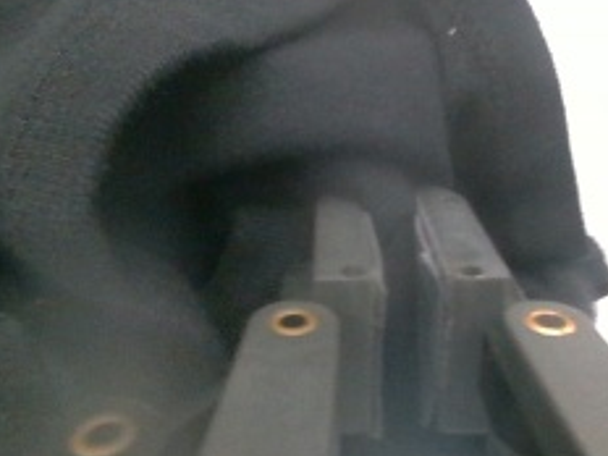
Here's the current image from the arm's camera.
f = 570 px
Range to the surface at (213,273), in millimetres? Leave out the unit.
119

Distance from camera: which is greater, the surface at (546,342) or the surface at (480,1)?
surface at (480,1)

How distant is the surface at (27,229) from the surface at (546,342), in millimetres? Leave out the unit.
80

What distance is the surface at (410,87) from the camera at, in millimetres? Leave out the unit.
102

